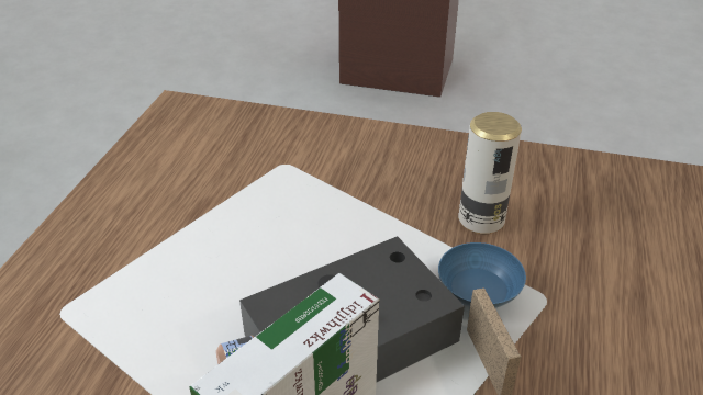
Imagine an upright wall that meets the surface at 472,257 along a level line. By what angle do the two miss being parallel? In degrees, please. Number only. 36
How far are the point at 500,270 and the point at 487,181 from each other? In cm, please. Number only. 9
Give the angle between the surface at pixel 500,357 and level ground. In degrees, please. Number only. 89
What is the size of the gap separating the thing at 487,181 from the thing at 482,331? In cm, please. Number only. 14
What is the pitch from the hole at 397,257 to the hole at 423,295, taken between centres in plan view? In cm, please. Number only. 6
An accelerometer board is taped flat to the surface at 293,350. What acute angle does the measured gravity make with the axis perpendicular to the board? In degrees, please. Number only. 0
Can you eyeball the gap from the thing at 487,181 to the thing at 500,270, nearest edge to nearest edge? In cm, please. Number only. 5
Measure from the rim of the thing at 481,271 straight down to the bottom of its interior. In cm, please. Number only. 2
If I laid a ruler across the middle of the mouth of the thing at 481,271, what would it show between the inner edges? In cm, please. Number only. 8
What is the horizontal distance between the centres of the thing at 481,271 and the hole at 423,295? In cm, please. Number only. 8
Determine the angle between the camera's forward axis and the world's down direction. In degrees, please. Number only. 51
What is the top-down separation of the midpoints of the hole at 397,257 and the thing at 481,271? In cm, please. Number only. 9
